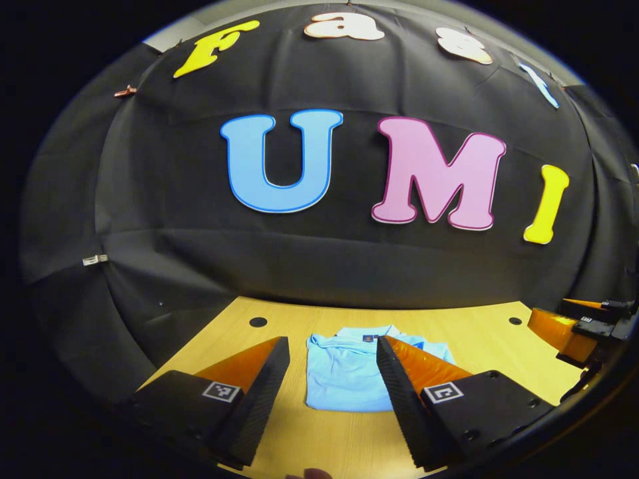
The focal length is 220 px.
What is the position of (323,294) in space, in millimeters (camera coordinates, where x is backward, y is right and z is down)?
(-620, 12, 187)

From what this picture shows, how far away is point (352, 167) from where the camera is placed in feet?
1.54

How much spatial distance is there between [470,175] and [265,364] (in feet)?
1.92

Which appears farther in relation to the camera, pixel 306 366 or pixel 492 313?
pixel 492 313

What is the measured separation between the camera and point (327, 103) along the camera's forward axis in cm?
41.5

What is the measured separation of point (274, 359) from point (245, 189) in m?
0.49

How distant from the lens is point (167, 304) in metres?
0.57

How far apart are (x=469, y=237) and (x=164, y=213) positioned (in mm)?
911

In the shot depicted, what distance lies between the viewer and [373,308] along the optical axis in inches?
24.49

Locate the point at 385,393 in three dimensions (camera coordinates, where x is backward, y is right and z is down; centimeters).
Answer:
(-29.1, 11.9, 33.6)

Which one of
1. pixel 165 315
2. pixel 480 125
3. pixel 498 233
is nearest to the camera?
pixel 480 125

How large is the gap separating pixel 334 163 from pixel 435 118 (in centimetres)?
29.2

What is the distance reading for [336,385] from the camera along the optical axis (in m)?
0.33

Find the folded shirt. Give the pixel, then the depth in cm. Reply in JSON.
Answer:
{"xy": [345, 372], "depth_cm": 37.4}

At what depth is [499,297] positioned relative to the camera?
0.52 m

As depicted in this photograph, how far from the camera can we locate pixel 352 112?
417mm

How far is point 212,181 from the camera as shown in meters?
0.51
